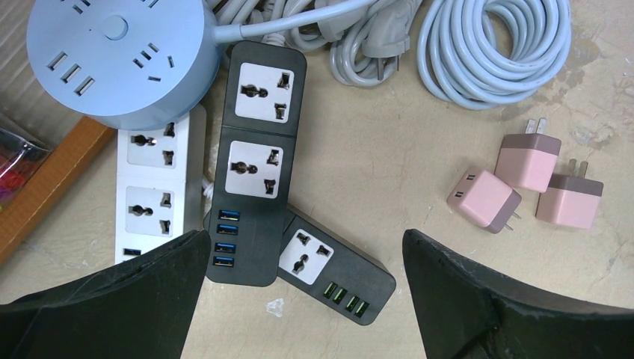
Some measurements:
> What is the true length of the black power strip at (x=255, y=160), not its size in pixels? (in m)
0.157 m
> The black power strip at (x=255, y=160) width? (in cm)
4.7 cm
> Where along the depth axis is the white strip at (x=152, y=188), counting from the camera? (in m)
0.223 m
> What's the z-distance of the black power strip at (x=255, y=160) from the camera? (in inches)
8.2 in
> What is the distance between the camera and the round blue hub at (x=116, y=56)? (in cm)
18.6 cm
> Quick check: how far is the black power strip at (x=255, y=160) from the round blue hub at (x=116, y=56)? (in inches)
3.9 in
